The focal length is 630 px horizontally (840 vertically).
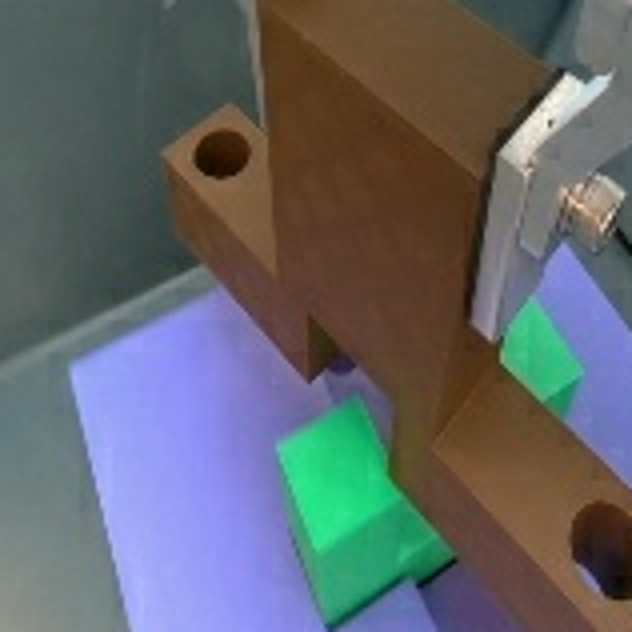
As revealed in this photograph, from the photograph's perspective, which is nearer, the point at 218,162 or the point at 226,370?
the point at 218,162

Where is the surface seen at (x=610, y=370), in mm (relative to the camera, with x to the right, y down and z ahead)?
(129, 18, 265)

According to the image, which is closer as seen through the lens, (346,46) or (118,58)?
(346,46)

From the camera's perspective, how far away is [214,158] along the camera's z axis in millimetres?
226

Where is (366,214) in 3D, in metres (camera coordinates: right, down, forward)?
(0.011, -0.017, 0.137)

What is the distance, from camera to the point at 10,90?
295mm

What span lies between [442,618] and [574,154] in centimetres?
18.0

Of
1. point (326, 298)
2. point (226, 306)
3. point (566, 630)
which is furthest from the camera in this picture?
point (226, 306)

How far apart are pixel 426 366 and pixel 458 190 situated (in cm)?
4.3

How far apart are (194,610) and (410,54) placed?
0.565ft

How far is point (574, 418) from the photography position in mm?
255

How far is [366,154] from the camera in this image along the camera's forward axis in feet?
0.417

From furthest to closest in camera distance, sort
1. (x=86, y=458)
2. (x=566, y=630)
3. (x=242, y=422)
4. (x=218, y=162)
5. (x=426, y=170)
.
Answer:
(x=86, y=458) → (x=242, y=422) → (x=218, y=162) → (x=566, y=630) → (x=426, y=170)

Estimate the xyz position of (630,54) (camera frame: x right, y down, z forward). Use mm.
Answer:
(46, -29, 89)

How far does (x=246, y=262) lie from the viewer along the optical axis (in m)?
0.202

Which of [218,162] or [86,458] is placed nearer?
[218,162]

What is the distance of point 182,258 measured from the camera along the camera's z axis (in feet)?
1.208

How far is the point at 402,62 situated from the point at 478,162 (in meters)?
0.025

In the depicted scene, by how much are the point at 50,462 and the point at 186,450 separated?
101 millimetres

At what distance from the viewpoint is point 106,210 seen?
0.338 m

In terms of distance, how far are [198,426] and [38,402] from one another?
0.396 ft

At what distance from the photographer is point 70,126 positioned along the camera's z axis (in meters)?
0.313

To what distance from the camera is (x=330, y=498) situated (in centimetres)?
18.9
